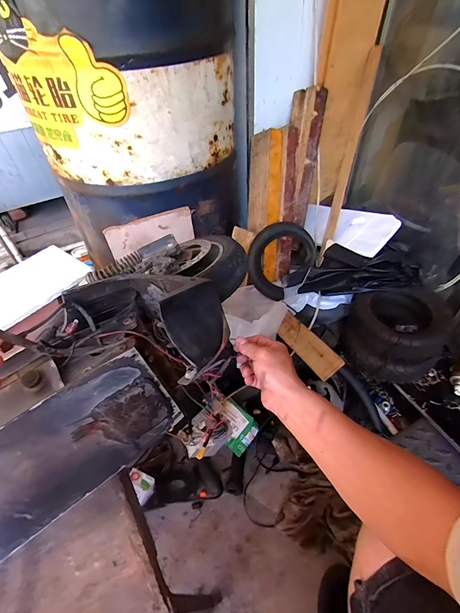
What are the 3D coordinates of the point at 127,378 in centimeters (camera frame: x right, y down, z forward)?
(-12.3, 8.6, 37.5)

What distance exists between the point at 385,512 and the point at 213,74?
0.887 meters

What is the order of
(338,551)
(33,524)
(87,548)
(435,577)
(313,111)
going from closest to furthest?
(435,577)
(33,524)
(87,548)
(338,551)
(313,111)

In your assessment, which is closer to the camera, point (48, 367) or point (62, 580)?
point (48, 367)

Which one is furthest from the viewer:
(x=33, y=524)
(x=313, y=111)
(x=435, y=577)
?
(x=313, y=111)

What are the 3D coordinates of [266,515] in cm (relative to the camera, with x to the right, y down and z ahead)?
(8.8, 51.1, 76.7)

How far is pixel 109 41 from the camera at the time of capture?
1.940ft

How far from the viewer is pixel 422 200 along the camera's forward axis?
100.2cm

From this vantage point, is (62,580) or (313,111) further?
(313,111)

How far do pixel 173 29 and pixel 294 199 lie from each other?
53.1cm

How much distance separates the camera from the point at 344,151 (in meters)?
1.022

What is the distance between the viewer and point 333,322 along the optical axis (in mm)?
981

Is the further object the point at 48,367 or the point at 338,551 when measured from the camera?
the point at 338,551

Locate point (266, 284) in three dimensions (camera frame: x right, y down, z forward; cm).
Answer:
(11.1, -6.9, 96.4)

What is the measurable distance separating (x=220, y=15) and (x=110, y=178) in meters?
0.437

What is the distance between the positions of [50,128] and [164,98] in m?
0.282

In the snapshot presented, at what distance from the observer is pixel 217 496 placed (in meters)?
0.785

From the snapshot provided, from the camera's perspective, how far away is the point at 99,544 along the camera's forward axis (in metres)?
0.429

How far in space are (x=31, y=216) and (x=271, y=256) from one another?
1122 millimetres

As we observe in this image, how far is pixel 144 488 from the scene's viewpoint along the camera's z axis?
77.4cm

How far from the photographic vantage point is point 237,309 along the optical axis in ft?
3.186

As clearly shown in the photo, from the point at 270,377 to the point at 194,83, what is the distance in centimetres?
66.5

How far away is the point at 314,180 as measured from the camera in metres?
1.044
